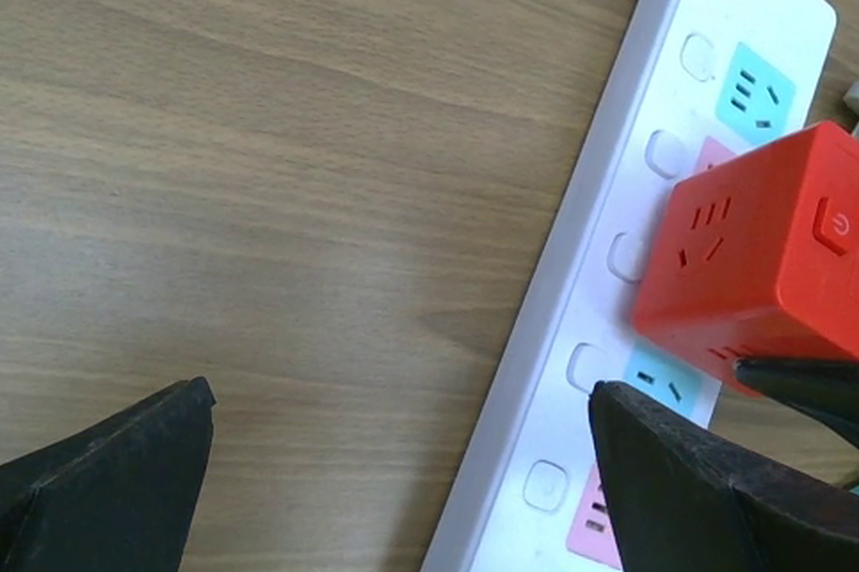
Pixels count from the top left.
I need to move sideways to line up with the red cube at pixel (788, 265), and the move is 0.097 metres to the right.
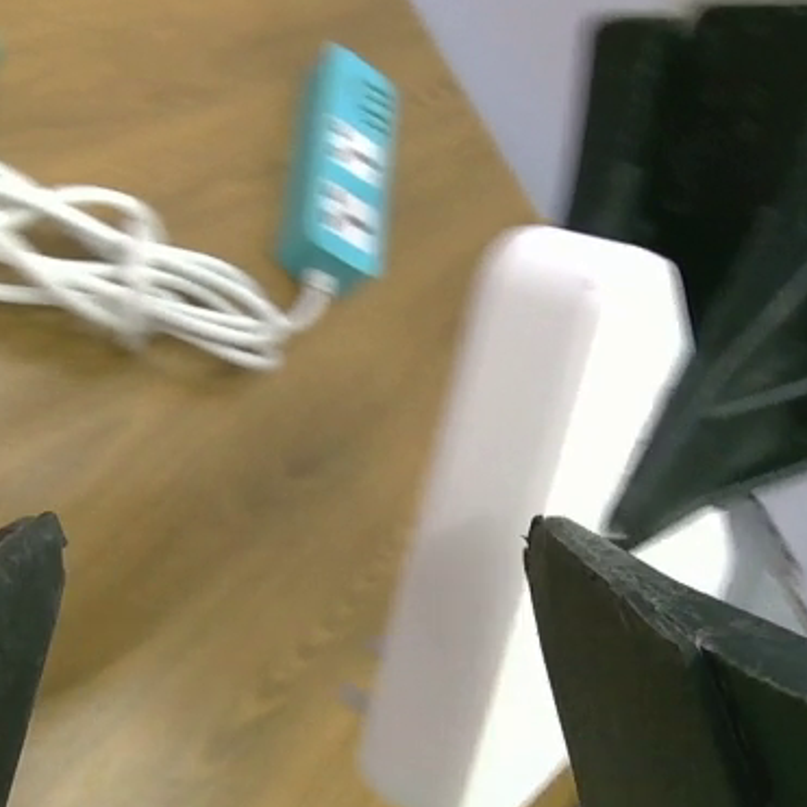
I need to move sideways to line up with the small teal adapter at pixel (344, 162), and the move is 0.017 metres to the right.
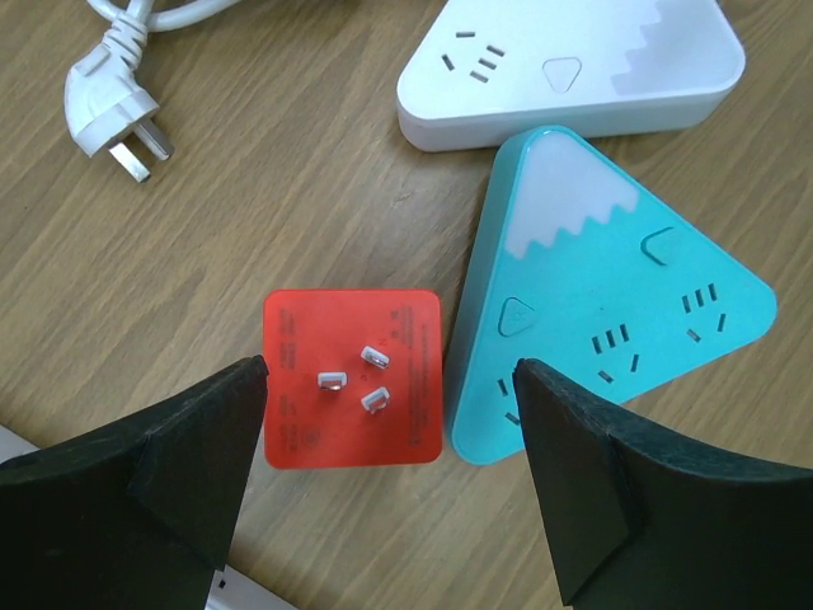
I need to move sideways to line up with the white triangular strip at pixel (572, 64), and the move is 0.070 metres to the right.
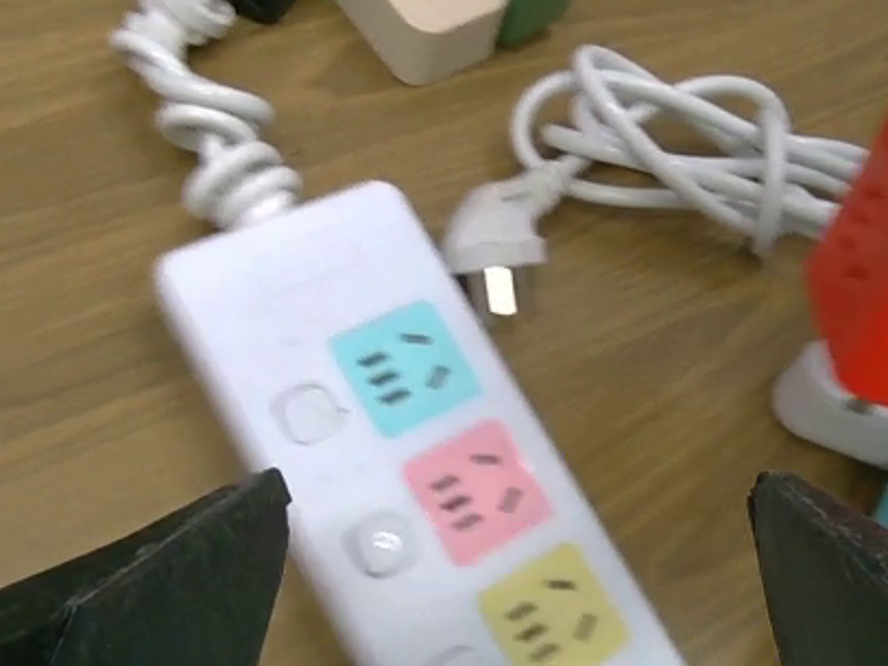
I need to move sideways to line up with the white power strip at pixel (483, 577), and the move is 0.014 metres to the left.
